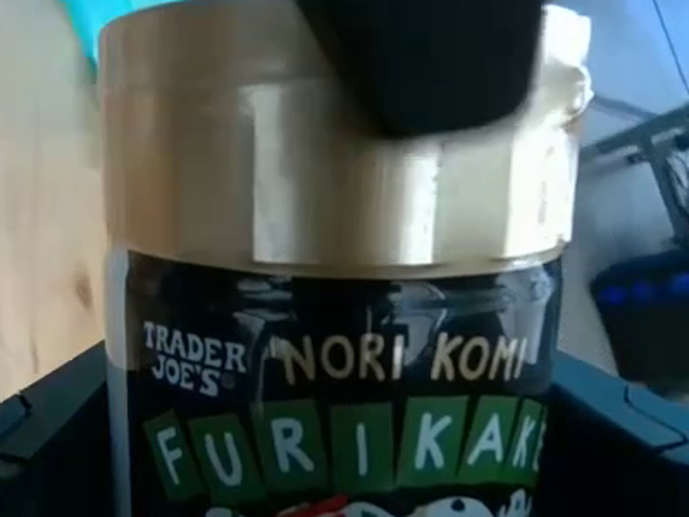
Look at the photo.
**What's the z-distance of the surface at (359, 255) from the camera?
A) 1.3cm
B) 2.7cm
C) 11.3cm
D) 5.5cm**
D

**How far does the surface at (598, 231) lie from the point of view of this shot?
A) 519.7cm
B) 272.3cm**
B

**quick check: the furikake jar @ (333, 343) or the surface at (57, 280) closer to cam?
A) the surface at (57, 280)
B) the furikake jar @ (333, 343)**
B

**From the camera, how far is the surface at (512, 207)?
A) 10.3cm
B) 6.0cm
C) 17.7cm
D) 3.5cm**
B

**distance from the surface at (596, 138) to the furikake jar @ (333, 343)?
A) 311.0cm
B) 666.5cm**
A

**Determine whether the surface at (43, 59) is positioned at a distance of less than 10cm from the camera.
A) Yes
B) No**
B

